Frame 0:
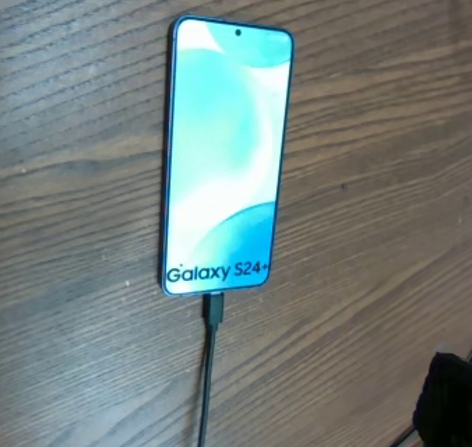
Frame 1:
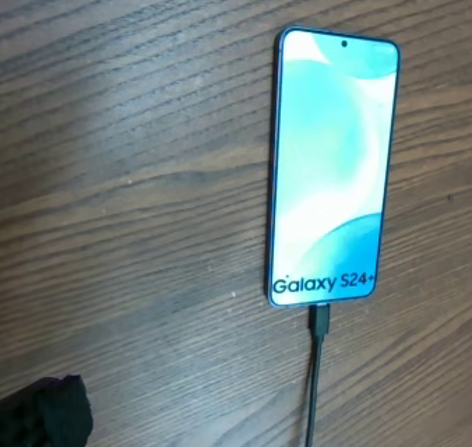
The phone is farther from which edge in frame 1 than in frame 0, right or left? left
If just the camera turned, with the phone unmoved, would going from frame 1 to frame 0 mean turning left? no
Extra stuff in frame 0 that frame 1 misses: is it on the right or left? right
